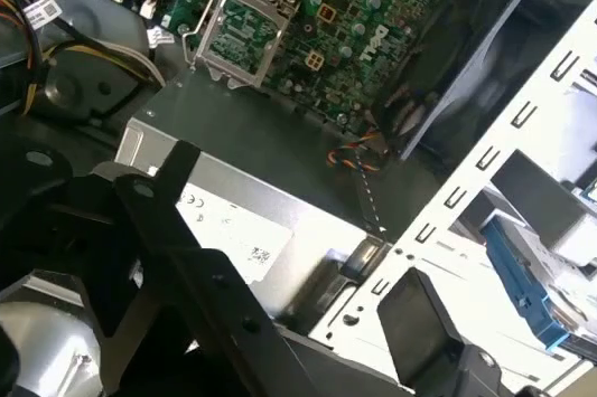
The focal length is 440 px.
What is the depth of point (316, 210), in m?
0.224
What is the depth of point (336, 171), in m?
0.282
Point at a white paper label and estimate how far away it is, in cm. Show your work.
Pixel: (45, 9)
Endpoints: (29, 19), (56, 3)
Apparent size = √((56 − 29)² + (19 − 3)²) = 31 px
True size ≈ 2.0 cm
Depth = focal length × true size / apparent size = 440 × 2.0 / 31 = 28.4 cm
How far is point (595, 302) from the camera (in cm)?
32.7
